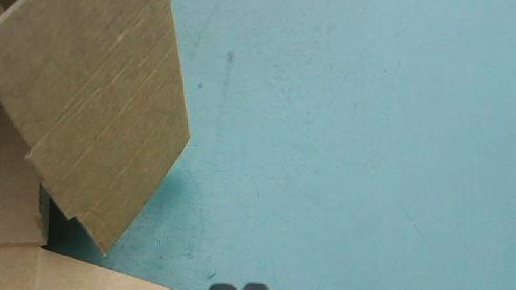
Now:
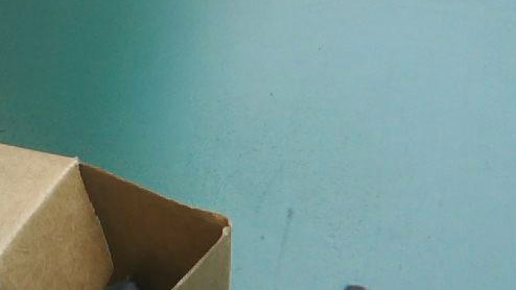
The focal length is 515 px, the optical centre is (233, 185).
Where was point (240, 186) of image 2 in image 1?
hidden
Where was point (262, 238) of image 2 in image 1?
[200, 86]
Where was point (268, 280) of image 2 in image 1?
[210, 130]
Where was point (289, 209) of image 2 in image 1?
[229, 51]
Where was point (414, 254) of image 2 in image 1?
[369, 90]
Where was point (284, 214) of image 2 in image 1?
[224, 58]
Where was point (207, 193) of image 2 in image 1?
hidden
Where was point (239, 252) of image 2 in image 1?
hidden
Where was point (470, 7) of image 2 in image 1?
out of view
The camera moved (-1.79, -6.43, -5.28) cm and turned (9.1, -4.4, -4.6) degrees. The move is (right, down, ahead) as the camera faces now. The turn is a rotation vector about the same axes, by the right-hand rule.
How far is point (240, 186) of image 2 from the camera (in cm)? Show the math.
Same point in image 1: hidden, so can't triangulate
Depth ≈ 51.4 cm
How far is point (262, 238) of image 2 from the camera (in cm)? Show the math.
Same point in image 1: (200, 86)
Lens distortion: small
Without the rotation = (200, 86) rotated by (-9.1, 4.4, 4.6) degrees = (245, 168)
Shift in y = 168 − 238 = -70 px
Pixels from centre = 168 − 185 = -17 px
Depth = (focal length × move down − pixels from centre × move ahead) / shift = (515 × (-6.43) − (-17) × (-5.28)) / (-70) = (-3311.45 − 89.76) / (-70) = -3401.21 / (-70) = 48.6 cm
